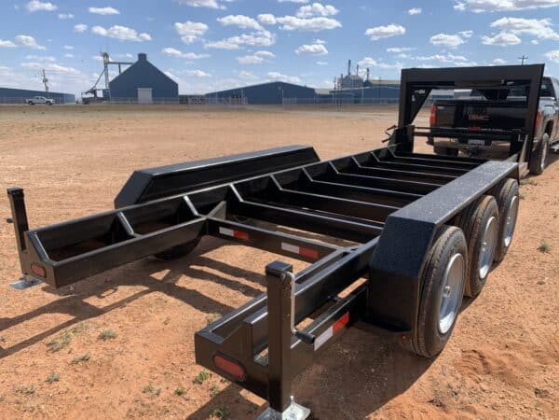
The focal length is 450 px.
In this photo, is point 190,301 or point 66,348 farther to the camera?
point 190,301

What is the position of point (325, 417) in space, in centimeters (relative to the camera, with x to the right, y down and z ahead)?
(26, 115, 248)

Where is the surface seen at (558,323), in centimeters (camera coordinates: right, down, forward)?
(215, 87, 346)

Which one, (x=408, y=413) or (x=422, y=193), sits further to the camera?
(x=422, y=193)

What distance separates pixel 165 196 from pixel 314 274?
2167mm

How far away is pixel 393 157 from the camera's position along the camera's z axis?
7008mm

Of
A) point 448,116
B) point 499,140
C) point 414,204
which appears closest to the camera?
point 414,204

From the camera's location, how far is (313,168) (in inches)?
213

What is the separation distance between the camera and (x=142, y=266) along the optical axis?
4.55m

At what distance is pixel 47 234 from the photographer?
3215mm

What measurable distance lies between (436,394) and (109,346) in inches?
86.0

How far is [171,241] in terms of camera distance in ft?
12.0

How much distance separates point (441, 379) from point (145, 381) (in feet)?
6.06

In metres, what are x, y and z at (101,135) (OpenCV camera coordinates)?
(-7.06, -2.93, 17.73)

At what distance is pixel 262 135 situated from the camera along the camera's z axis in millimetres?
18156

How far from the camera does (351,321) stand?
2.60 meters

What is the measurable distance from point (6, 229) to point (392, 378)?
16.5 ft

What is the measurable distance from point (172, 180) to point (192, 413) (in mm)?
2394

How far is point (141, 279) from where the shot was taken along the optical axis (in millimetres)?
4230

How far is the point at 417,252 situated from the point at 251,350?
1135 mm

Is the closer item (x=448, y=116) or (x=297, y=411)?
(x=297, y=411)

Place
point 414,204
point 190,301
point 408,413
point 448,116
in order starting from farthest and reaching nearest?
point 448,116
point 190,301
point 414,204
point 408,413

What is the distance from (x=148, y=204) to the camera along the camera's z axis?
3953mm
